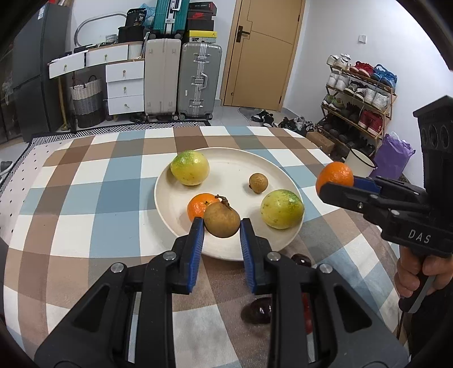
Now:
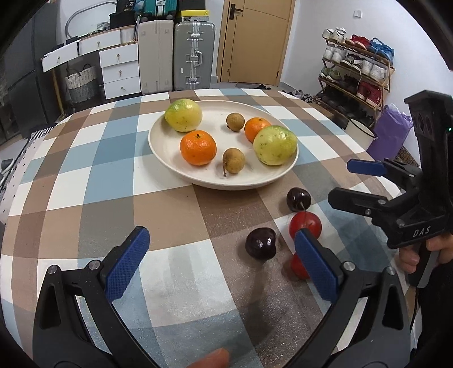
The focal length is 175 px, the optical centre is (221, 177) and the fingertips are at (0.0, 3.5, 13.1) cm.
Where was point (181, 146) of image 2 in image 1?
[188, 210]
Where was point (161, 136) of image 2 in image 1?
[167, 190]
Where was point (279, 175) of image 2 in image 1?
[286, 244]
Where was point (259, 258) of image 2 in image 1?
[261, 322]
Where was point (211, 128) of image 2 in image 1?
[218, 179]
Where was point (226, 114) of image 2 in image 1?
[233, 164]
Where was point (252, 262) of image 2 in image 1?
[255, 324]
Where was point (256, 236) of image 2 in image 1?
[260, 305]
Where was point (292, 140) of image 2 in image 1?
[299, 207]
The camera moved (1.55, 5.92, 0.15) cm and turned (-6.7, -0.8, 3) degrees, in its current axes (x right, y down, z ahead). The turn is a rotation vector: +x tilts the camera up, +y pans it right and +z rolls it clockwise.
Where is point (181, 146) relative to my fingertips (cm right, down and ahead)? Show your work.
Match in image 1: (188, 210)
Lens distortion: small
Without the rotation = (188, 210) rotated by (6.7, 0.8, -3) degrees = (192, 191)
Parallax in y = 191 - 146 = 45 px
Pixels from centre = 191 - 177 = 14 px
Depth = (focal length · move down - pixels from centre · move ahead) / parallax = (175 · 5.92 - 14 · 0.15) / 45 = (1036 - 2.1) / 45 = 1033.9 / 45 = 23.0 cm
Right of the camera ≈ -5.6 cm
Down from the camera ≈ -4.3 cm
From the fingertips = (right, down, depth) - fingertips = (-5.6, -4.3, 23.0) - (0.0, 3.5, 13.1) = (-5.6, -7.8, 9.9) cm
Between the fingers? no
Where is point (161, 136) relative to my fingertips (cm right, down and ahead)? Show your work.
Match in image 1: (167, 190)
Lens distortion: too large to triangulate
Depth by eye ≈ 26.2 cm
Right of the camera ≈ -9.6 cm
Down from the camera ≈ -6.6 cm
From the fingertips = (right, down, depth) - fingertips = (-9.6, -6.6, 26.2) - (0.0, 3.5, 13.1) = (-9.6, -10.1, 13.1) cm
Between the fingers? no
